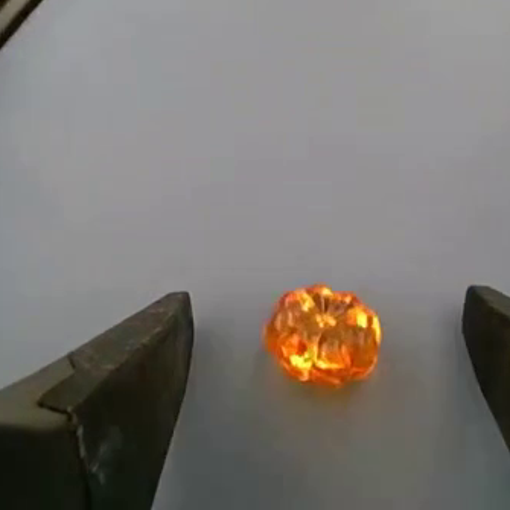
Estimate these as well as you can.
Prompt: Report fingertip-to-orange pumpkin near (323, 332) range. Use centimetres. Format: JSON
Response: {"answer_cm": 0.9}

